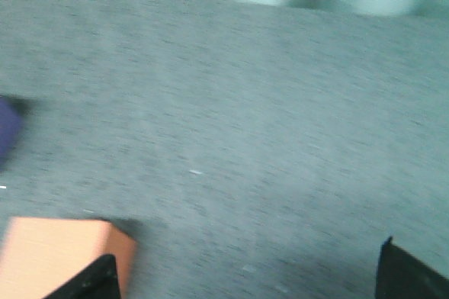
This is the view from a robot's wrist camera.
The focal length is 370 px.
the purple cube seen at (12, 118) lateral side relative to the gripper: left
end effector lateral offset to the orange cube seen at (44, 251) (inches; count right as positive): -4.9
the purple cube seen at (12, 118) forward offset from the gripper tips along the tool axis (inches): 9.1
the orange cube seen at (44, 251) offset from the jaw tips along pointing direction (inches): 4.1
